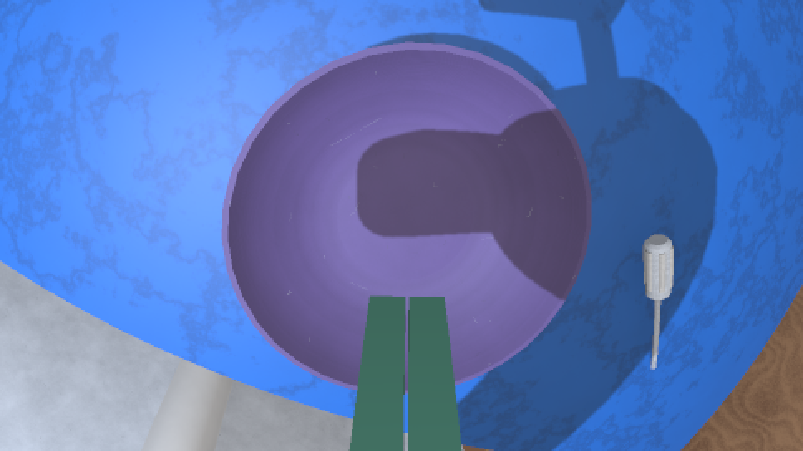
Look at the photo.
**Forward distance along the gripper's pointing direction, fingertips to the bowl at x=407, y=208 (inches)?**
Estimated 3.7 inches.

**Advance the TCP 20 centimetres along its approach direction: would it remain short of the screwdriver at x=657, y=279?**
no

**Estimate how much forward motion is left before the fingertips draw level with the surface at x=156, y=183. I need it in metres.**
0.080 metres ahead.

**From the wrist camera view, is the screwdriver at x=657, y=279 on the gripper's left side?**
no

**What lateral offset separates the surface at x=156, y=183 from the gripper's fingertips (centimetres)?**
Roughly 13.7 centimetres left.

